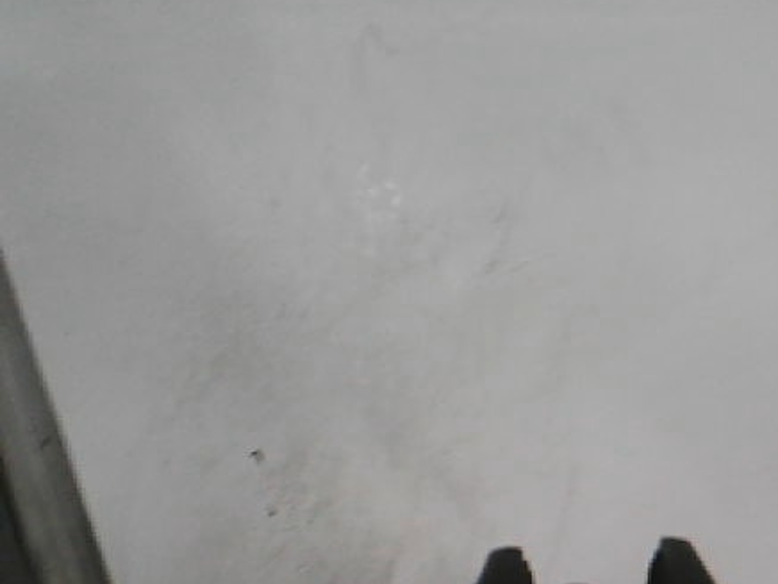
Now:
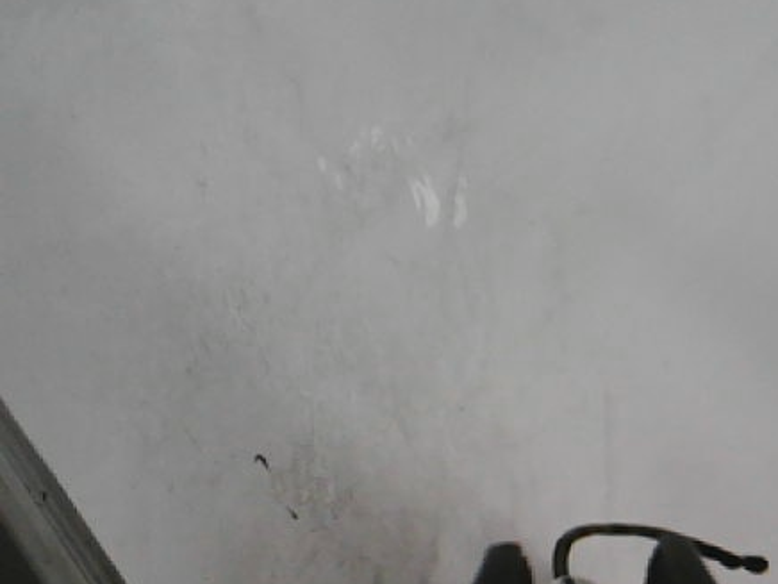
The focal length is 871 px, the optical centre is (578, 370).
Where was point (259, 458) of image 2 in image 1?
[256, 453]
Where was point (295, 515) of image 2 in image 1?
[272, 512]
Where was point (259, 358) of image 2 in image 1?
[280, 365]
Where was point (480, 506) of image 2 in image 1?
[443, 541]
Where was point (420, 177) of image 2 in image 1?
[465, 247]
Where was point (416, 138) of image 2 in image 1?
[470, 215]
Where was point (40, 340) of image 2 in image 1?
[85, 304]
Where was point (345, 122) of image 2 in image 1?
[413, 187]
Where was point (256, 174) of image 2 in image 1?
[323, 210]
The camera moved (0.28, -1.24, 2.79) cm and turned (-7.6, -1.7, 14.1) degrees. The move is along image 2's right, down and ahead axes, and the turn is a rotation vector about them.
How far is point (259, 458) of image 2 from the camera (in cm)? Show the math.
Same point in image 1: (256, 453)
Lens distortion: small
Corrected for the turn = (256, 453) rotated by (7.6, 1.7, -14.1) degrees = (303, 409)
Shift in y = 409 - 458 = -49 px
Pixels from centre = 409 - 370 = 39 px
Depth = (focal length * move down - pixels from centre * move ahead) / shift = (871 * (-1.24) - 39 * 2.79) / (-49) = (-1080.04 - 108.81) / (-49) = -1188.85 / (-49) = 24.3 cm
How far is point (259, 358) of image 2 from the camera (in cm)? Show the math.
Same point in image 1: (280, 365)
Lens distortion: small
Corrected for the turn = (280, 365) rotated by (7.6, 1.7, -14.1) degrees = (301, 320)
Shift in x = 301 - 259 = 42 px
Pixels from centre = 301 - 578 = -277 px
Depth = (focal length * move right - pixels from centre * move ahead) / shift = (871 * 0.28 - (-277) * 2.79) / 42 = (243.88 - (-772.83)) / 42 = 1016.71 / 42 = 24.2 cm
